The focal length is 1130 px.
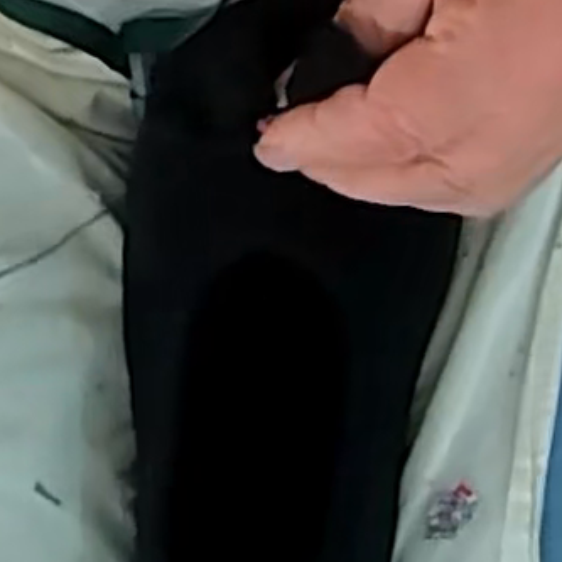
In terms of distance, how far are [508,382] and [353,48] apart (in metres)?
0.11

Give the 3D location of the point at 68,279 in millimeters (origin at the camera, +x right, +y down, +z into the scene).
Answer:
(-67, 0, 357)

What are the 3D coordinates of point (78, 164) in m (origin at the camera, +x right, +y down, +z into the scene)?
(-0.065, -0.037, 0.367)

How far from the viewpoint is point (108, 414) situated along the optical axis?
35.8cm

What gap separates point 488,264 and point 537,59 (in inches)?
3.93

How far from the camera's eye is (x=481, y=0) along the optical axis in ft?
0.86

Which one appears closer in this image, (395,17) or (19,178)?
(395,17)

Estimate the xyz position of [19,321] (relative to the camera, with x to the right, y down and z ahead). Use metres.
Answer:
(-0.081, 0.012, 0.346)

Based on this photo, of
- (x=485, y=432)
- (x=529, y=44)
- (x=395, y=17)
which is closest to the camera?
(x=529, y=44)

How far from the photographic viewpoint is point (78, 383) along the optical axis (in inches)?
13.77

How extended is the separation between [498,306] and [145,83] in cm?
13.0

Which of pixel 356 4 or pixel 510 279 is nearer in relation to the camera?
pixel 356 4

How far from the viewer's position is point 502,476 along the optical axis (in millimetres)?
330

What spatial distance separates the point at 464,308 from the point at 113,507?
12.5 cm

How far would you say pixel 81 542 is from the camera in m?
0.33

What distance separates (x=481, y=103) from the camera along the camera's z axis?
0.27 metres

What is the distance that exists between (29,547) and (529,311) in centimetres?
16.6

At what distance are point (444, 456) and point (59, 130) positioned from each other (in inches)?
6.29

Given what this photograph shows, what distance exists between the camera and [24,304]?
34.8 centimetres

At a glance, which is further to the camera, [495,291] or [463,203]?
[495,291]

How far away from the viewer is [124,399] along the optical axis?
0.36 m

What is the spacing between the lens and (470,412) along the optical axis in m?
0.34

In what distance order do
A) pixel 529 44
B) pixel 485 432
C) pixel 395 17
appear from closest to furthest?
pixel 529 44, pixel 395 17, pixel 485 432
